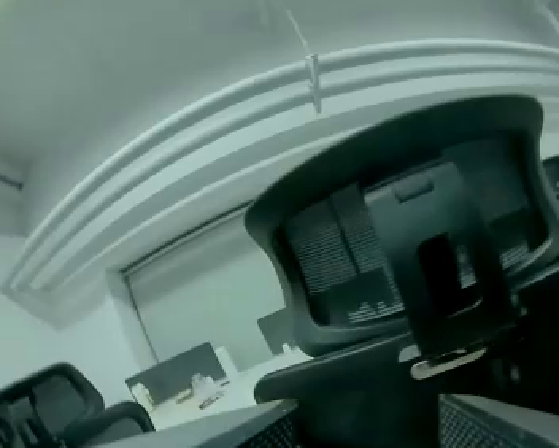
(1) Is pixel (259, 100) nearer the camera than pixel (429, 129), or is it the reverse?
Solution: pixel (429, 129)
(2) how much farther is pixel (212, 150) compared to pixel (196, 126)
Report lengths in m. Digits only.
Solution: 0.22
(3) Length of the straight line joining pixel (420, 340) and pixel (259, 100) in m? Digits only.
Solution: 1.42
